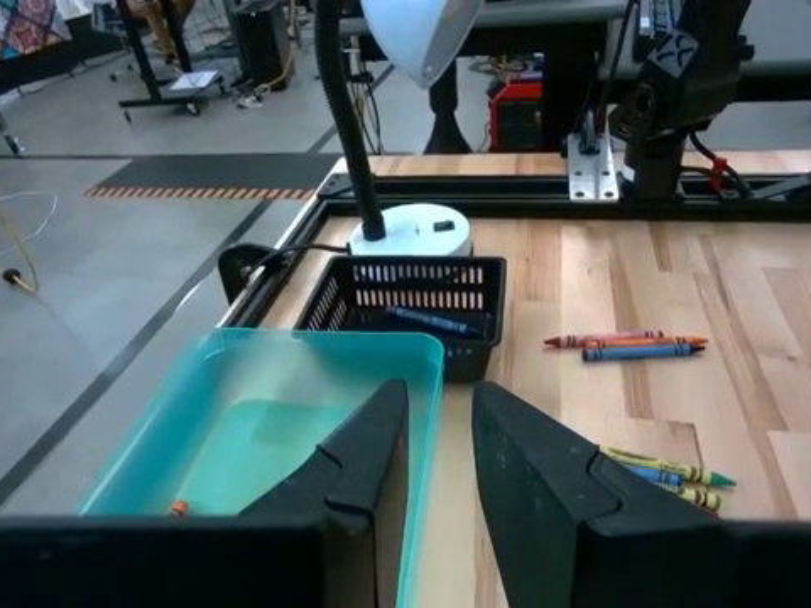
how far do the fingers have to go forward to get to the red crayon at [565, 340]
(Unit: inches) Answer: ~12.3 inches
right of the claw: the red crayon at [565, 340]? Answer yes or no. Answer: yes
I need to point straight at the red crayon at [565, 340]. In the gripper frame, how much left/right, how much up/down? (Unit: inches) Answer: right by 5.1 inches; down by 4.7 inches
